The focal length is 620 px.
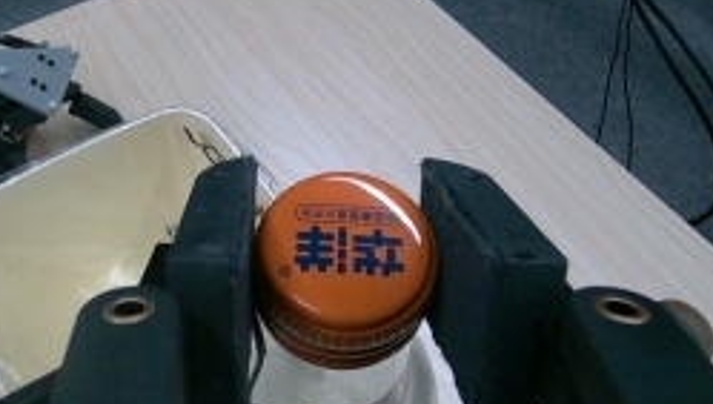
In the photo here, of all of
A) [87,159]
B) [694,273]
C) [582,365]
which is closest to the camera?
[582,365]

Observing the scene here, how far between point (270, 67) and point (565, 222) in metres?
0.288

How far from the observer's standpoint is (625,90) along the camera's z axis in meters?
1.519

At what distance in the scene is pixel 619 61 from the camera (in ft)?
5.141

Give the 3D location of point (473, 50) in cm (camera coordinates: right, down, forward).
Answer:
(11.4, -15.0, 62.1)

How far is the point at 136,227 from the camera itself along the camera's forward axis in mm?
416

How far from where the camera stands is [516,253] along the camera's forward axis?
0.077m

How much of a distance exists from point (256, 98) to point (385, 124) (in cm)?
11.7

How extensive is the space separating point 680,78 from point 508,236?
1.688 meters

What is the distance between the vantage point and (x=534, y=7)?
5.347ft

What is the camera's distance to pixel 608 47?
5.218 ft

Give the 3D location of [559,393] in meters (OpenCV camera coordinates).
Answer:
(0.024, 0.022, 0.078)

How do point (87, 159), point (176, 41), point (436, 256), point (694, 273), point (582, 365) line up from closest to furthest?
point (582, 365) < point (436, 256) < point (87, 159) < point (694, 273) < point (176, 41)

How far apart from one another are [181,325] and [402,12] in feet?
1.990

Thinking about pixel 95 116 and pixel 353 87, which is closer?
pixel 95 116

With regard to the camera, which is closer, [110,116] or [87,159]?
[87,159]

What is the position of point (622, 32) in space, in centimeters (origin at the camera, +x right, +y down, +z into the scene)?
(66.6, -42.8, 162.7)

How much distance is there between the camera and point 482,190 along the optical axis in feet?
0.307

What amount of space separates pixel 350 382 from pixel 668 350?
0.045m

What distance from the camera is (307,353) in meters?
0.089

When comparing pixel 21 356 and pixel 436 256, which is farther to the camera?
pixel 21 356

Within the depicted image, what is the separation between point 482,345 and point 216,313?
0.108 ft

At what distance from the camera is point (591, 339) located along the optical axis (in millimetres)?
68
